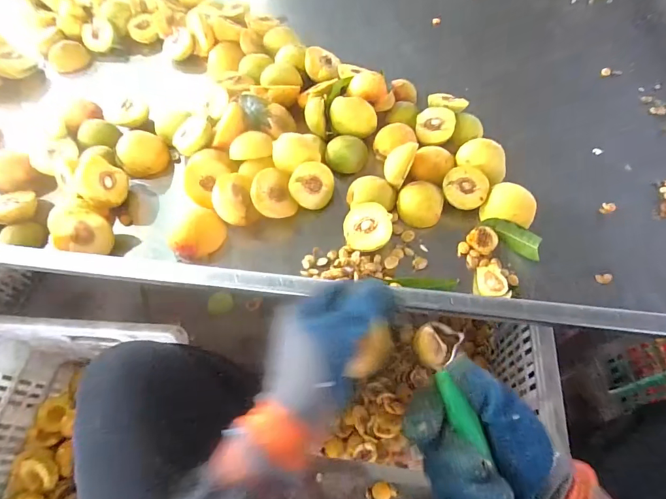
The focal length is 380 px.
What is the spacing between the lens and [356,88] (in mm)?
529

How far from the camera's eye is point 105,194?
498 mm

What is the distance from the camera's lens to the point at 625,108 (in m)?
0.546

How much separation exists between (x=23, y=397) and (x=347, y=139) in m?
0.708

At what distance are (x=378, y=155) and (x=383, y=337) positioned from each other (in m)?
0.292

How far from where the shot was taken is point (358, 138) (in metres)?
0.511

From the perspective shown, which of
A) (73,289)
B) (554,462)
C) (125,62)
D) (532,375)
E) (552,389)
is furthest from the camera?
(73,289)

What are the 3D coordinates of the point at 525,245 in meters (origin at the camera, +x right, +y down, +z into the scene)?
(0.222, -0.004, 0.430)

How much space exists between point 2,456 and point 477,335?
2.811 ft

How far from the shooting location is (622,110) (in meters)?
0.547

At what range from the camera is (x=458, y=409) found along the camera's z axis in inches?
10.84

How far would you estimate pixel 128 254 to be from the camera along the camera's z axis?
0.481 meters

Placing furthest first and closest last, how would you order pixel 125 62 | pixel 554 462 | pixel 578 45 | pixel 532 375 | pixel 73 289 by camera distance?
pixel 73 289 → pixel 125 62 → pixel 578 45 → pixel 532 375 → pixel 554 462

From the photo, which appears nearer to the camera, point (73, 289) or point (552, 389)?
point (552, 389)

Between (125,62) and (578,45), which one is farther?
(125,62)

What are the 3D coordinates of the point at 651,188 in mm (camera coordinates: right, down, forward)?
(415, -79, 476)

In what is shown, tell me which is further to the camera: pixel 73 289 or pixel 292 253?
pixel 73 289

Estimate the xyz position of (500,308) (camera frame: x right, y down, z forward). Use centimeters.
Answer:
(16.8, 5.9, 37.3)

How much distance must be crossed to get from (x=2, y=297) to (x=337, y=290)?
0.933 m

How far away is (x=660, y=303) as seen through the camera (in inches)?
15.76

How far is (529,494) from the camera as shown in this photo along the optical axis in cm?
25.7

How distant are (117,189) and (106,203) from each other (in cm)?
2.9

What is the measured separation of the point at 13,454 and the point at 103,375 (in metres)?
0.514
